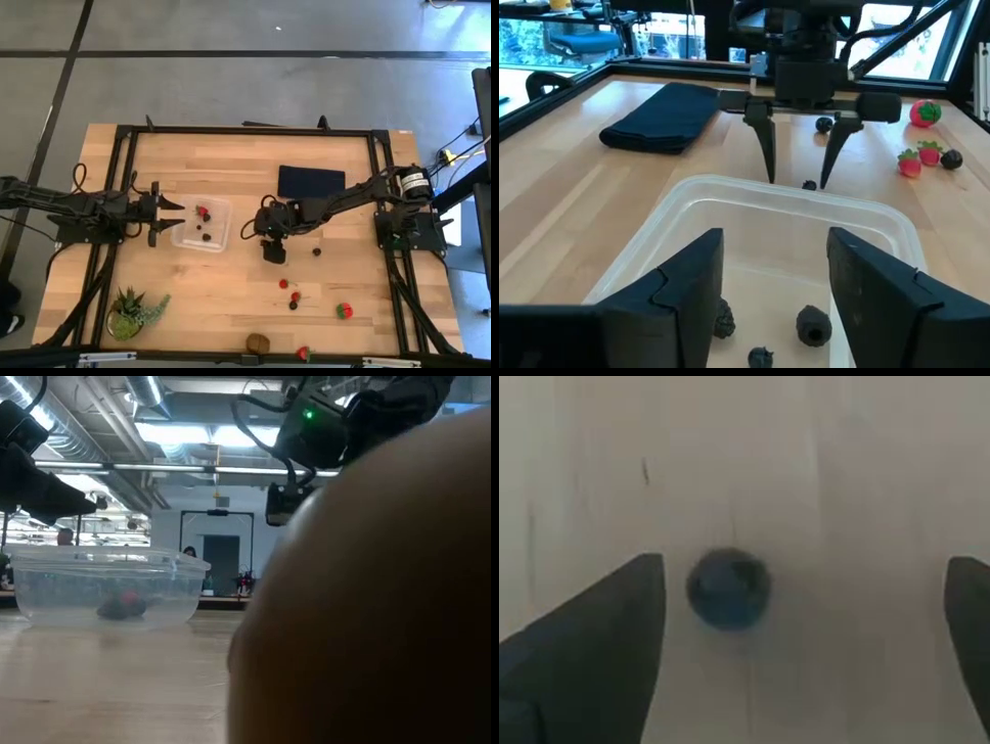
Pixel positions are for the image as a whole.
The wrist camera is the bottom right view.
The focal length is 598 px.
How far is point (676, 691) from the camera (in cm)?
11.4
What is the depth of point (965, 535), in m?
0.114
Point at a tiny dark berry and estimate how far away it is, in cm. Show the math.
Position in the image: (727, 590)
Edges: (687, 589), (769, 589)
Apparent size = 769 - 687 = 82 px
True size ~ 1.6 cm
Distance = focal length * true size / apparent size = 598 * 1.6 / 82 = 11.7 cm
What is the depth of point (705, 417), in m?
0.118
